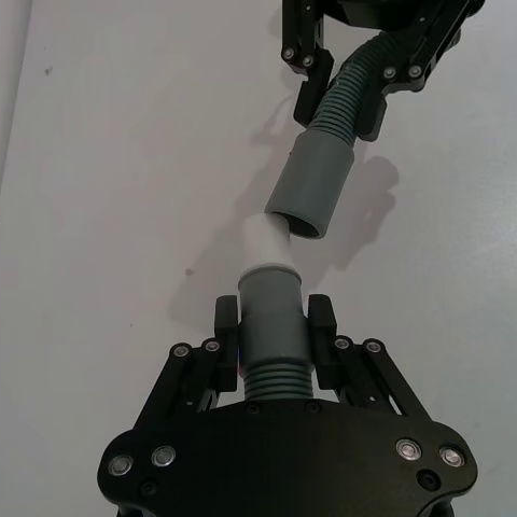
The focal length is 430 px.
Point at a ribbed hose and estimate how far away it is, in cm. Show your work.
Pixel: (275, 381)
Endpoints: (245, 382), (311, 379)
Span in pixels = sqrt((311 - 245)**2 + (382 - 379)**2) = 66 px
Physical span ~ 2.0 cm
Depth = focal length * physical span / span in pixels = 430 * 2.0 / 66 = 13.0 cm
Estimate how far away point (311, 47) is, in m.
0.167
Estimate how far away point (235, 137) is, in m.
0.272
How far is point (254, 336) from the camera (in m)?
0.138
